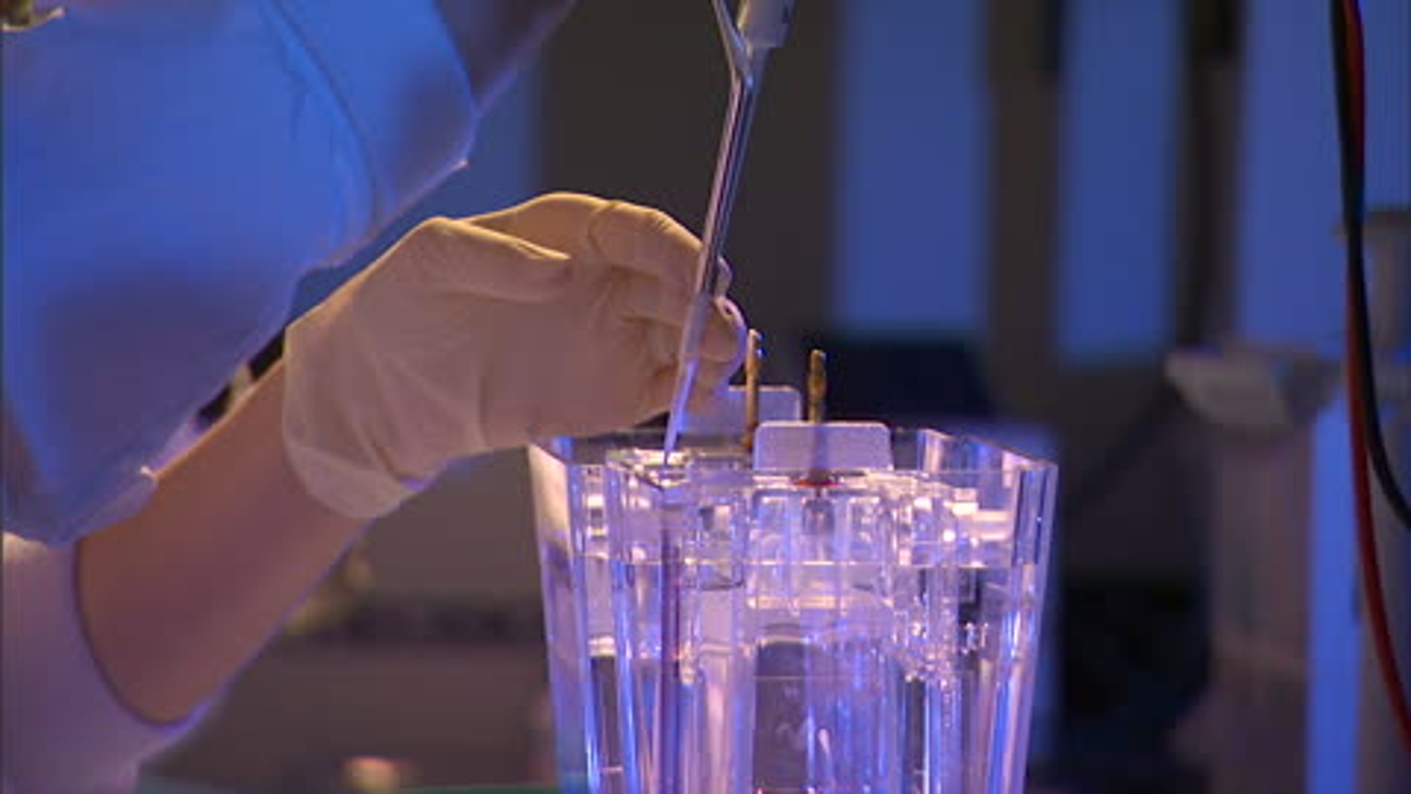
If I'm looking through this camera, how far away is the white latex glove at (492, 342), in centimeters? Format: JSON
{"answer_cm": 70.7}
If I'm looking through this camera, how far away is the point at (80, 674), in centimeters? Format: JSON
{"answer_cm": 77.9}
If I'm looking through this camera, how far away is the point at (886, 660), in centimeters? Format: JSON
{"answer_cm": 58.6}
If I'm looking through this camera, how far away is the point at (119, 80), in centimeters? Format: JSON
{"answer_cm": 62.3}
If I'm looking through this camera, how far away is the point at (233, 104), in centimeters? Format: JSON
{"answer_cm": 62.8}
